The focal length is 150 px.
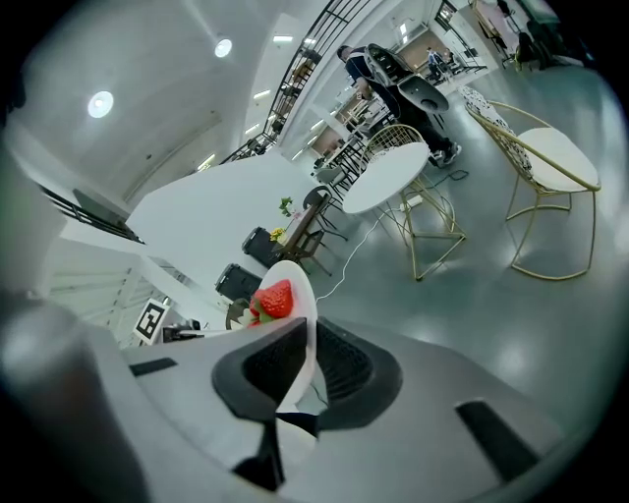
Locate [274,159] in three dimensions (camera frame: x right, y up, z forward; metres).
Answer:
(-1.088, 2.507, 3.772)

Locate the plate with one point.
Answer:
(297,281)

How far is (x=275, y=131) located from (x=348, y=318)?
694.4 cm

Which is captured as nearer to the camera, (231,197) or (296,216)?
(296,216)

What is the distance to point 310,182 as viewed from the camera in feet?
13.366

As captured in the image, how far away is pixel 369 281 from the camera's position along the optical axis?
120.4 cm

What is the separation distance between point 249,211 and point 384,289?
310.4 cm

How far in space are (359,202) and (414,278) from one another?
0.660 m

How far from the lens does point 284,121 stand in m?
4.709

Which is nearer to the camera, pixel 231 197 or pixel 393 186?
pixel 393 186

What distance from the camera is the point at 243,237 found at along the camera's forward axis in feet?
9.820

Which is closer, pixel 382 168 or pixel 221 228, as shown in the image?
pixel 382 168

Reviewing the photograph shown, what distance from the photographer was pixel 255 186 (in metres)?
3.328

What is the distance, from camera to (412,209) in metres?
1.239

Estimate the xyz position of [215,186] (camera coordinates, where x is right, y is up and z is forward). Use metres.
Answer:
(-2.252, 1.443, 2.942)

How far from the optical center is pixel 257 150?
16.956 feet

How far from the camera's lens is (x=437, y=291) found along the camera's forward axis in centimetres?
69.9

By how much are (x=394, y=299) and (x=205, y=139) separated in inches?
288.56
